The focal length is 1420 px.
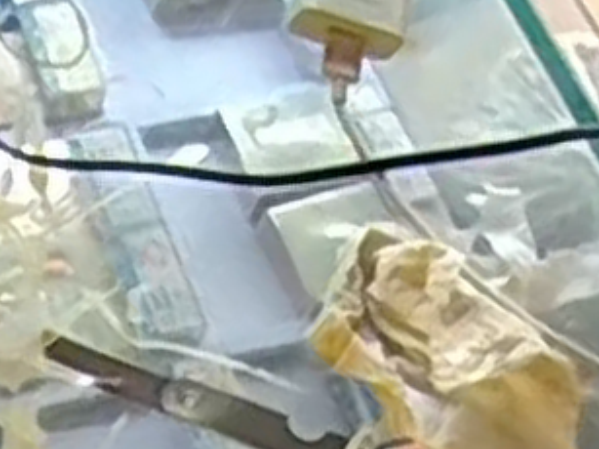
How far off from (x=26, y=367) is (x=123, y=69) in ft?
0.876

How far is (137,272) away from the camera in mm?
639

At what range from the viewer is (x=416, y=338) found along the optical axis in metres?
0.453

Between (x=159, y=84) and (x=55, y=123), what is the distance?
0.063 metres

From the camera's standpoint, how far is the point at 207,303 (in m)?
0.639

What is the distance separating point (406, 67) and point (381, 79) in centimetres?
1.5

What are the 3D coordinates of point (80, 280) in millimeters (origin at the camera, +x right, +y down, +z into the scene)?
(-97, 25, 629)

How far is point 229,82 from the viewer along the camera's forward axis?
717 millimetres

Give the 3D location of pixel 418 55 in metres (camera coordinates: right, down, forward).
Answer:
(0.060, -0.085, 0.722)

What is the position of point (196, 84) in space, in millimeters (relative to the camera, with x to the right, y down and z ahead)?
(-52, -70, 713)

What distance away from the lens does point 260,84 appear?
2.359 feet

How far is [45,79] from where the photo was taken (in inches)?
26.78

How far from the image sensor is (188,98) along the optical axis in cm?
70.8

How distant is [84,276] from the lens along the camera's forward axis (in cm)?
63.3

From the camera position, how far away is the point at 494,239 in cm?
48.5

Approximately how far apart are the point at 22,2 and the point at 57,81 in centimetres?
5.0

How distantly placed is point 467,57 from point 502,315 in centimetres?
29.1

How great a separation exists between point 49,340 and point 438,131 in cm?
31.6
